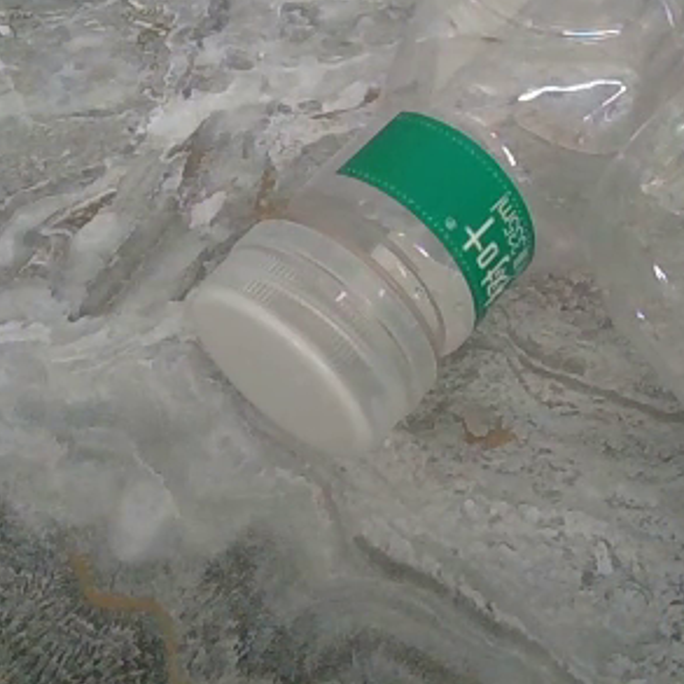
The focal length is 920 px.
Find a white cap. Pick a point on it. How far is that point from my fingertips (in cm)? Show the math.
Where the fingertips would meet: at (430, 607), depth: about 9.3 cm
White cap: at (304, 325), depth: about 13.8 cm
Forward = object depth - fingertip depth = 13.8 - 9.3 = 4.5 cm
Right of the fingertips: about -1.8 cm
Down from the fingertips: about -2.6 cm
Straight-line distance = sqrt(forward^2 + right^2 + down^2) = sqrt(4.5^2 + (-1.8)^2 + (-2.6)^2) = 5.5 cm
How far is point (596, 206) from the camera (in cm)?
15.6
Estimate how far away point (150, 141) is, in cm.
22.9
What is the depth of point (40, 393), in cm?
18.4
